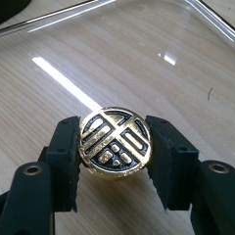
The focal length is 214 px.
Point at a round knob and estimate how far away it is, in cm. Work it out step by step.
Pixel: (117, 143)
Opposite edges: (80, 141), (152, 141)
Apparent span = 152 - 80 = 72 px
Real span ≈ 2.8 cm
Depth = focal length * real span / apparent span = 214 * 2.8 / 72 = 8.3 cm
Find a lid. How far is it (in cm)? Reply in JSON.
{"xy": [190, 59], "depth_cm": 15.6}
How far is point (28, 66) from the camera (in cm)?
16.0
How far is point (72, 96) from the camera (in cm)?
14.5
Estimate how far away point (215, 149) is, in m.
0.123
